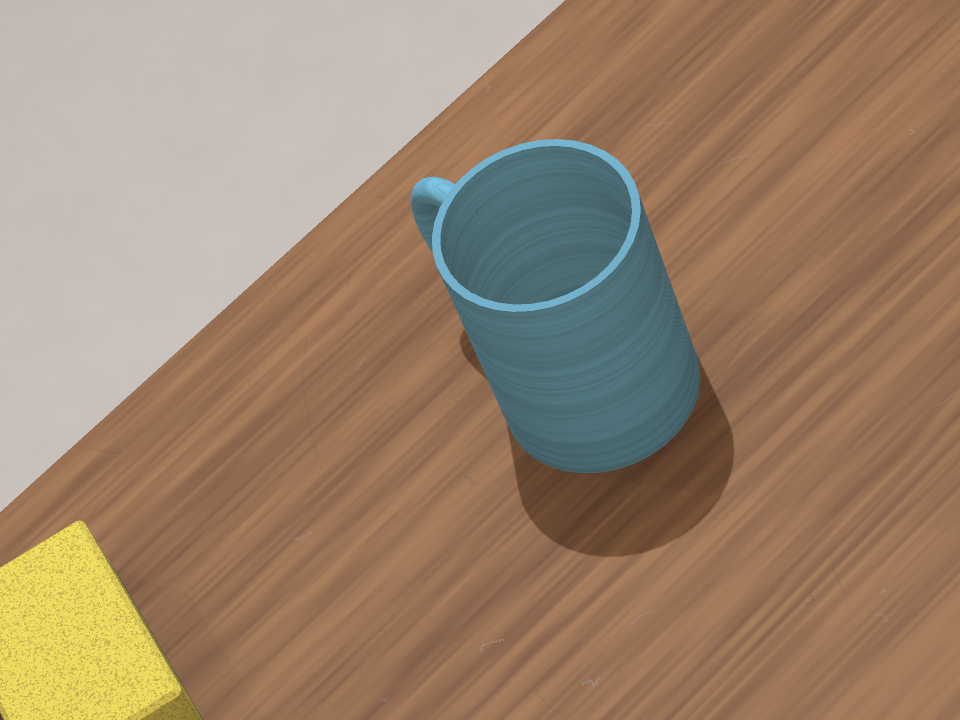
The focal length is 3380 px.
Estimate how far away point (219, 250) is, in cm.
239.6
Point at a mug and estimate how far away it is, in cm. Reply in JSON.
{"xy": [584, 345], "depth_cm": 114.9}
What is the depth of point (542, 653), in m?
1.171
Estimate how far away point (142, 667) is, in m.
1.168
